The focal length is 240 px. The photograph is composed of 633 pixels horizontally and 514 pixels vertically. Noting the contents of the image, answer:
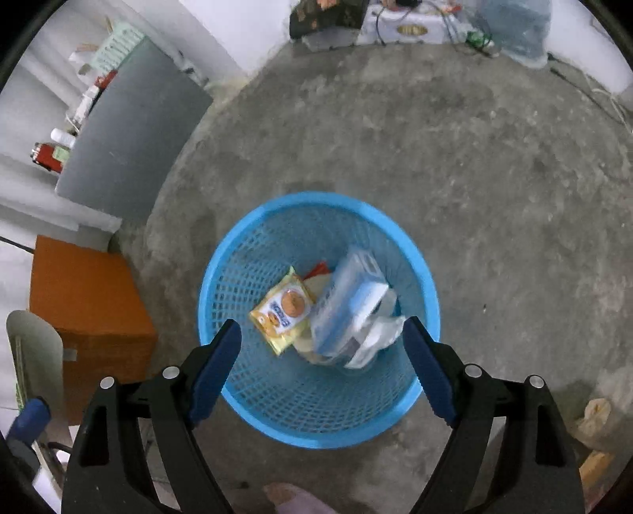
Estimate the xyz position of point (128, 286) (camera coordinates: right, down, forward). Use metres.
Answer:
(-0.637, 0.080, 0.609)

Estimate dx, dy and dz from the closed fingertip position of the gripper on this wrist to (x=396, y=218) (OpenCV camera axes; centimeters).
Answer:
(13.4, -11.6, 29.5)

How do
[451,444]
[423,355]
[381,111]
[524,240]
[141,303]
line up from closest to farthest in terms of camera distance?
[451,444] → [423,355] → [524,240] → [381,111] → [141,303]

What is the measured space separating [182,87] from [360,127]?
2.110 feet

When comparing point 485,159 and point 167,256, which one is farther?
point 167,256

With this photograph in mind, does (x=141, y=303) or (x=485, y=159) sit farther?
(x=141, y=303)

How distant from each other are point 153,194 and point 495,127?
3.332ft

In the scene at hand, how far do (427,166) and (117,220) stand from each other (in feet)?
3.696

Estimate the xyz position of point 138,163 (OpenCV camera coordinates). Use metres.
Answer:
(-0.593, -0.319, 0.566)

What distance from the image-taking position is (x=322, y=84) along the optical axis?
1.796 ft

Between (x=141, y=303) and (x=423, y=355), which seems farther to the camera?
(x=141, y=303)

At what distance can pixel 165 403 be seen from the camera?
51mm

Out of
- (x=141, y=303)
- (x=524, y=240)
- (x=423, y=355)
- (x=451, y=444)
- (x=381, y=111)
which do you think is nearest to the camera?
(x=451, y=444)

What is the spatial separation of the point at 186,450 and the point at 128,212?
2.818 feet

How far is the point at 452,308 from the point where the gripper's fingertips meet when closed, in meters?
0.328

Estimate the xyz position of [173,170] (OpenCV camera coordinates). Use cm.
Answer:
(-53.0, -32.5, 70.0)

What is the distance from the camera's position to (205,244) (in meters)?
0.566

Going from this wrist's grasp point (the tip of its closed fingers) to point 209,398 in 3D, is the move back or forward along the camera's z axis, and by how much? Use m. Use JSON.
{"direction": "back", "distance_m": 0.060}

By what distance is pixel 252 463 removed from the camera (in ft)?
1.340

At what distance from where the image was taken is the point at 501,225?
36.1cm

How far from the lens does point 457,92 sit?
0.421 meters

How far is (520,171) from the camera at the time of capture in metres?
0.356

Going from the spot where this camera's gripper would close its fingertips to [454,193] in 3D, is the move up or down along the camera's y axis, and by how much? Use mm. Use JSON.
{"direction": "up", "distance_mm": 166}

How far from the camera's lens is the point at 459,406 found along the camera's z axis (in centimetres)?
6.0

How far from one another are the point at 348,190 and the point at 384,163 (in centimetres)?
9.4

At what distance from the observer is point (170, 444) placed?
0.127 ft

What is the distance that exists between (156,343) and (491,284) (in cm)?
83.7
